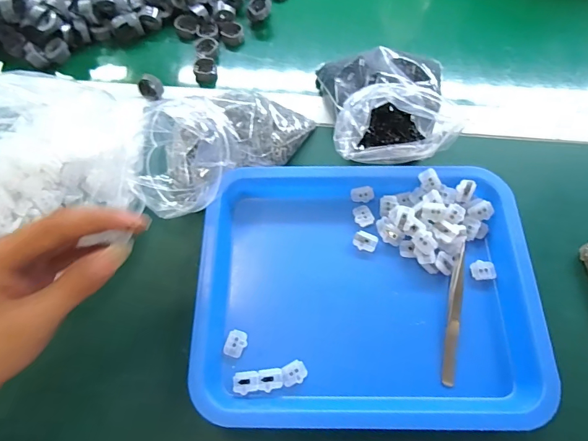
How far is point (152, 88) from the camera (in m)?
0.44
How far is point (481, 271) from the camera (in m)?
0.36
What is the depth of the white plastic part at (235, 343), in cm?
34.5
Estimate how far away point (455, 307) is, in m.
0.34
